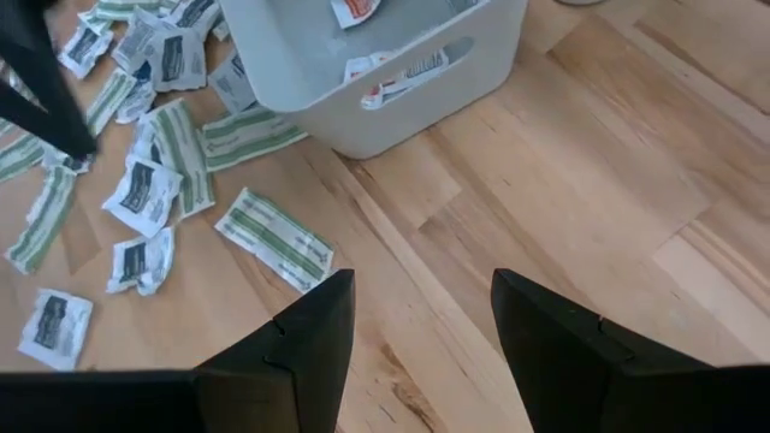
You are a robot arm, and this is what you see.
Operator: If the image is turned a quarter turn counterclockwise, does the narrow green-and-white paper strip packet at x=255, y=224 end up lower or higher than the narrow green-white strip packet at x=46, y=217?
Robot: higher
Operator: Would moving the narrow green-and-white paper strip packet at x=255, y=224 a bit to the left, as the camera sees it, bring it sideways closer to the narrow green-white strip packet at x=46, y=217?
Robot: yes
